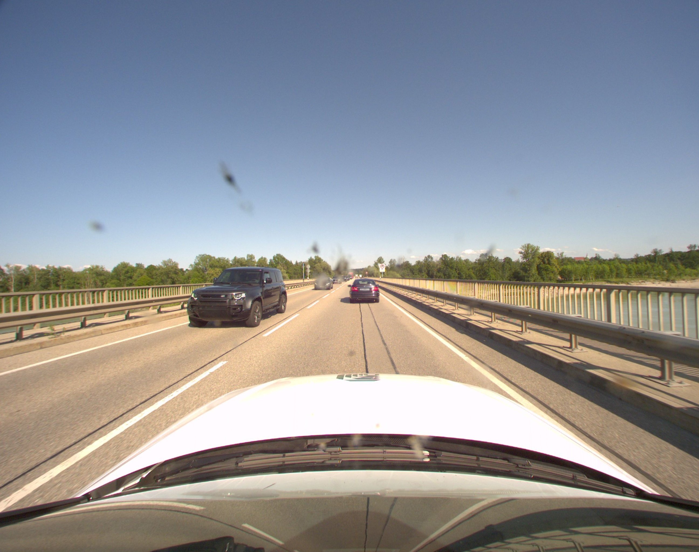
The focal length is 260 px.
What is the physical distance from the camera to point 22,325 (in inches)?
227

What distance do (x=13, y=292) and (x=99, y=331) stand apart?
2045 mm

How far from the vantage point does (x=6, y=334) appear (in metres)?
6.26

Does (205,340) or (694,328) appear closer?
(694,328)

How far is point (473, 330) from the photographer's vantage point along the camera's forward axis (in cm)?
699

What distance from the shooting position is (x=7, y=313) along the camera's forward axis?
211 inches

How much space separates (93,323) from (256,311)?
4.77 metres

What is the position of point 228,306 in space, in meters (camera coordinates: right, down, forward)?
(-3.72, 0.95, 7.76)

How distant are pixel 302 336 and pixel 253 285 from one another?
10.8 ft

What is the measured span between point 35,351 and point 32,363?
1126 millimetres

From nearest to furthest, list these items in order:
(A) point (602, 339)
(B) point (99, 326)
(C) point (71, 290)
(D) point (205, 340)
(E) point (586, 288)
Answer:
(A) point (602, 339) → (E) point (586, 288) → (D) point (205, 340) → (B) point (99, 326) → (C) point (71, 290)

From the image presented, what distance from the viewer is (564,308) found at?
6.02 meters

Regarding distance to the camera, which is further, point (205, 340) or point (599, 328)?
point (205, 340)

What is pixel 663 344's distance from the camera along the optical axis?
294 centimetres

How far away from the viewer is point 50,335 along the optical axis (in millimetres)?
6130

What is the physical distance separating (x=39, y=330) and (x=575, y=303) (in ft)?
43.4

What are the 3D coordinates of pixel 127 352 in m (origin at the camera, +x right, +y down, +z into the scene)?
(-4.63, 1.57, 5.33)

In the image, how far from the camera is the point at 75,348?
566cm

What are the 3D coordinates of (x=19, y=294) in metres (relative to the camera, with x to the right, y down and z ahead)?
(-8.49, 0.49, 6.62)

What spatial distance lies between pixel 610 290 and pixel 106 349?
10.3 metres

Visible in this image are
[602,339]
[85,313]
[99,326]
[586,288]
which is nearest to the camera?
[602,339]

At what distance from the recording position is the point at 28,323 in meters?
5.65

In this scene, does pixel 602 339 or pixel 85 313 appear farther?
pixel 85 313
